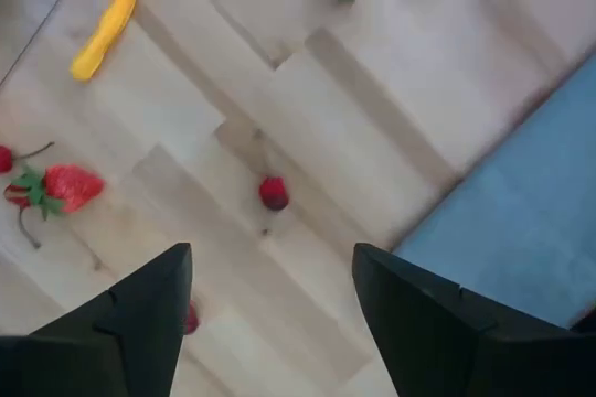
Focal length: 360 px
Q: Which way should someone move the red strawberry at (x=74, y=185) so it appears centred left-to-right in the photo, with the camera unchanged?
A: right
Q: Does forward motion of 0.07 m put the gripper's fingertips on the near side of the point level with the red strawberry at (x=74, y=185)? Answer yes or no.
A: yes
